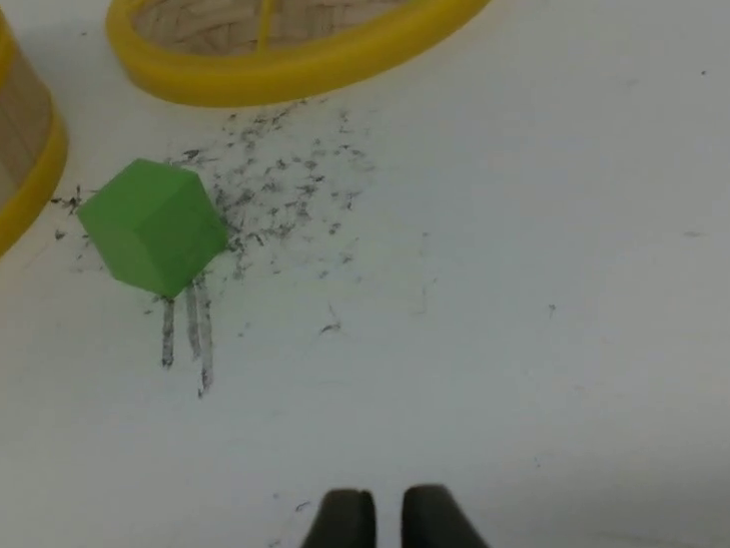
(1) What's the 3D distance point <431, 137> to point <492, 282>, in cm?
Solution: 9.3
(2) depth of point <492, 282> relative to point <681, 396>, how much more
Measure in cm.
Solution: 5.2
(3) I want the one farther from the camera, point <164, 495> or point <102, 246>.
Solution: point <102, 246>
